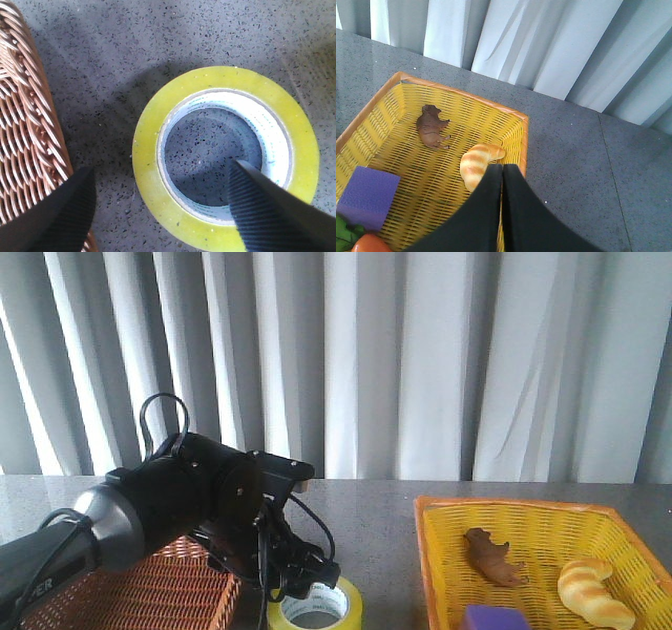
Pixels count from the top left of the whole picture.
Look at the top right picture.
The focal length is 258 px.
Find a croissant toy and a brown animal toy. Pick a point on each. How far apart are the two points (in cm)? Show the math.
Croissant toy: pixel (476, 163), depth ~ 45.6 cm
Brown animal toy: pixel (433, 131), depth ~ 48.8 cm
Offset across the image ~ 10.0 cm
Depth offset = 48.8 - 45.6 = 3.2 cm
Straight-line distance = sqrt(offset across the image**2 + depth offset**2) = sqrt(10.0**2 + 3.2**2) = 10.5 cm
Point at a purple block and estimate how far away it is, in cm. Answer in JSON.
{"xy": [368, 196], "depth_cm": 34.0}
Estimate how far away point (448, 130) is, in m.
0.532
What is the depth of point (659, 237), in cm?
52.8
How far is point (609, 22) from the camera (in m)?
0.564
